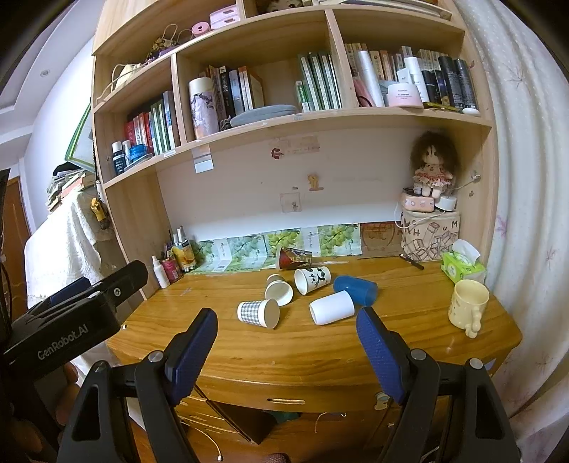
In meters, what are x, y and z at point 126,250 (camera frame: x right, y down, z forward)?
(-0.572, -0.003, 0.621)

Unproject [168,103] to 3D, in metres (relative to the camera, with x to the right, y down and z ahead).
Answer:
(-0.375, -0.465, 0.496)

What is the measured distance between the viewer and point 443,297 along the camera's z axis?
463mm

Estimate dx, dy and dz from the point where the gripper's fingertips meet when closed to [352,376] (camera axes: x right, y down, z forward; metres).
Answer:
(0.116, 0.192, 0.213)

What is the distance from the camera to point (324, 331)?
466 mm

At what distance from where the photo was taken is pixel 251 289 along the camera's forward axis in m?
0.679

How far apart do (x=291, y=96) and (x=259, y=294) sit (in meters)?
0.651

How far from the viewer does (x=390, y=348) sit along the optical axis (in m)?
0.080

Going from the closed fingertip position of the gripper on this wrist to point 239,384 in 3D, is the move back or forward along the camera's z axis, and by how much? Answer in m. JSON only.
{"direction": "forward", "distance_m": 0.249}

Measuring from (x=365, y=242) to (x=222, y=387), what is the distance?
66.8 cm

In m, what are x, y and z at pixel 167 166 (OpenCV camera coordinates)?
(-0.491, -0.347, 0.749)

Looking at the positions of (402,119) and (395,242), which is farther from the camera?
(395,242)

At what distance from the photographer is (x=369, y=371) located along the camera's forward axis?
0.344 m

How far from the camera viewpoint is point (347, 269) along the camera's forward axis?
687 millimetres

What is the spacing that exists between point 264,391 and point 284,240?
1.826ft

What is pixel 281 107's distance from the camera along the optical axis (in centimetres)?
41.2

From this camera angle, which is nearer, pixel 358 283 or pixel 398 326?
pixel 398 326

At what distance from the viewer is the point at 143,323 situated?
0.568 meters

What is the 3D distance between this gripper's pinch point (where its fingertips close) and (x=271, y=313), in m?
0.386

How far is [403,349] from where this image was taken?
0.254 feet

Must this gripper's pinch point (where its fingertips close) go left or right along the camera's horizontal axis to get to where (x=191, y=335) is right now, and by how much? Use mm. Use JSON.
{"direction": "left", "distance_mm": 45}

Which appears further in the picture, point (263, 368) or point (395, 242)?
point (395, 242)

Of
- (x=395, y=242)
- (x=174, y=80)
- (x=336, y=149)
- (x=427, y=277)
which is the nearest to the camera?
(x=174, y=80)

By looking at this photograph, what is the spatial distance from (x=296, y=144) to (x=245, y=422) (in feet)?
3.413

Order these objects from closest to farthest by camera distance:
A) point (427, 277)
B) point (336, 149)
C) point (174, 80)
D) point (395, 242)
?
point (174, 80)
point (427, 277)
point (336, 149)
point (395, 242)

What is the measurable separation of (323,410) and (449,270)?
505 mm

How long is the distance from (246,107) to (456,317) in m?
0.738
